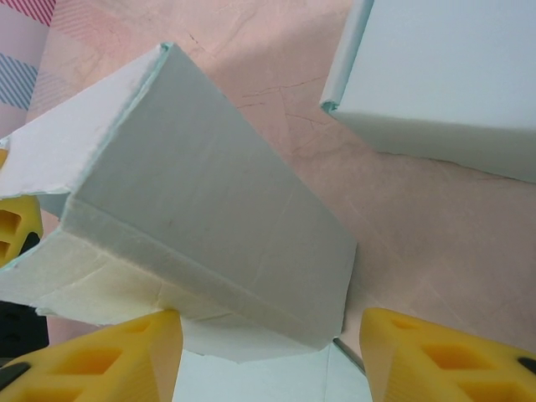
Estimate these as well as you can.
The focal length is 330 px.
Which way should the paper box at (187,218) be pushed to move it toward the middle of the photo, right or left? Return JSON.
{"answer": "right"}
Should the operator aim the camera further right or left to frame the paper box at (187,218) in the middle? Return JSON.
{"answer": "left"}
